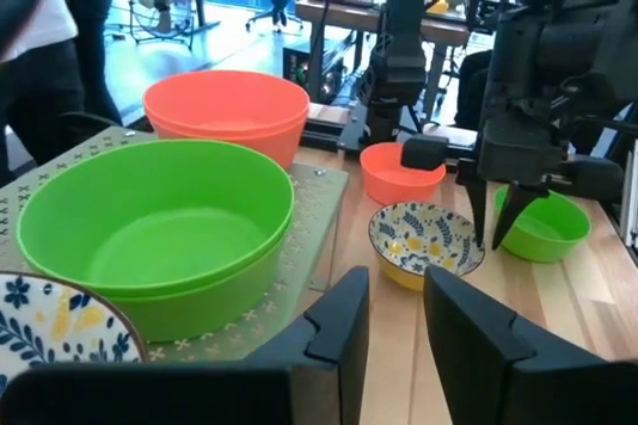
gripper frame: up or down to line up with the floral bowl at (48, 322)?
down
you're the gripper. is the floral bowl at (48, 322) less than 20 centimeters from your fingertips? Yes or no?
yes
